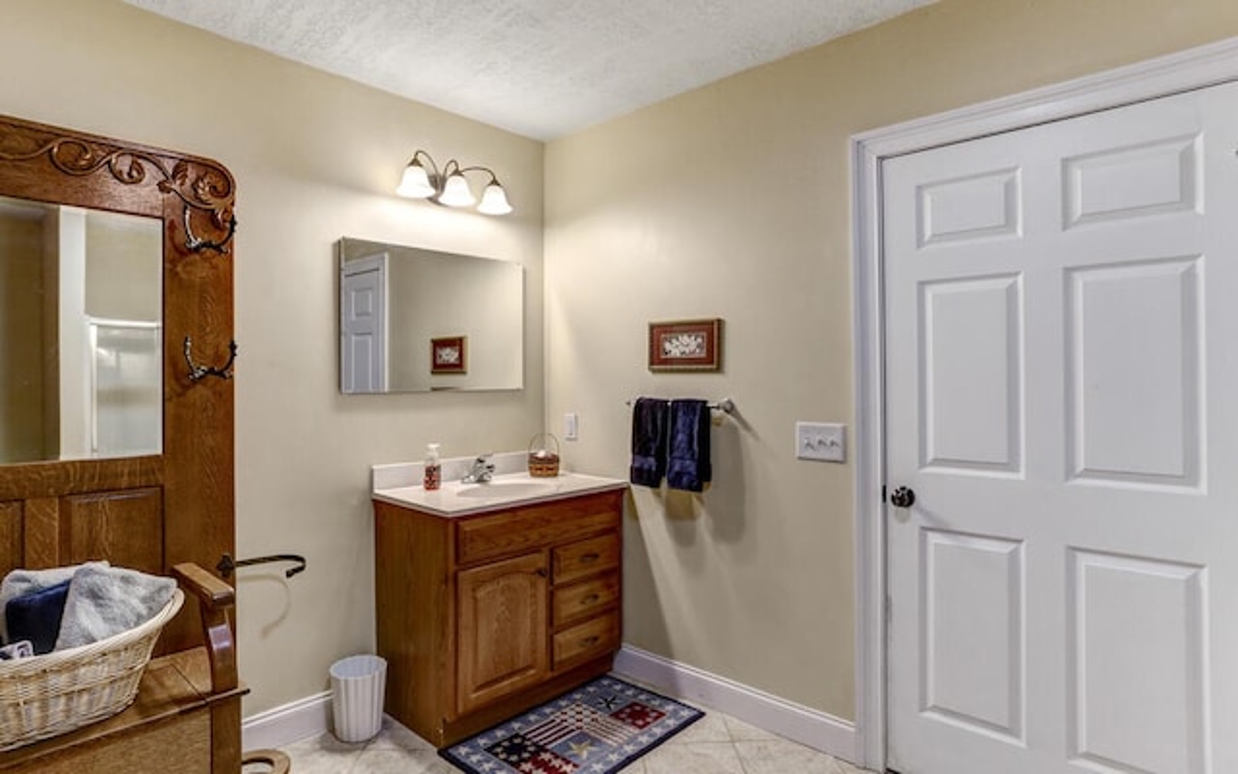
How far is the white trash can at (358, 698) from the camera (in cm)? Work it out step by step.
Opposite edges: (357, 654), (357, 743)
Real span ~ 31.1 cm
Span in pixels = 743 - 654 = 89 px
Focal length ~ 700 px
Distance = focal length * real span / span in pixels = 700 * 31.1 / 89 = 244.6 cm
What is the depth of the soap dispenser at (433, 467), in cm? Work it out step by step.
Opposite edges: (433, 442), (431, 491)
Real span ~ 19.5 cm
Span in pixels = sqrt((433 - 431)**2 + (491 - 442)**2) = 49 px
Distance = focal length * real span / span in pixels = 700 * 19.5 / 49 = 278.6 cm
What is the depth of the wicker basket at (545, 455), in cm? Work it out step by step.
Opposite edges: (543, 433), (543, 478)
Real span ~ 19.8 cm
Span in pixels = 478 - 433 = 45 px
Distance = focal length * real span / span in pixels = 700 * 19.8 / 45 = 308.0 cm
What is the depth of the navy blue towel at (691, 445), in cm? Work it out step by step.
Opposite edges: (688, 398), (688, 491)
Real span ~ 35.6 cm
Span in pixels = 491 - 398 = 93 px
Distance = focal length * real span / span in pixels = 700 * 35.6 / 93 = 268.0 cm
